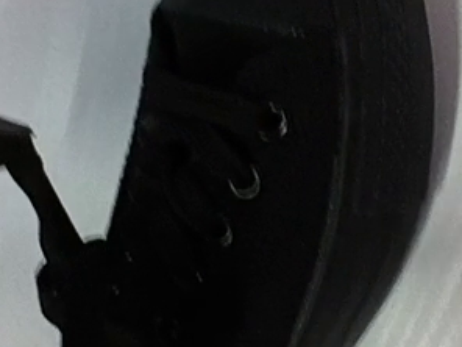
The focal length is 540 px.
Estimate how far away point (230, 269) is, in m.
0.134
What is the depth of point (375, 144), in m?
0.116
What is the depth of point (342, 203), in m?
0.119
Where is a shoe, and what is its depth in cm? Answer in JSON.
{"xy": [272, 193], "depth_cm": 12.6}
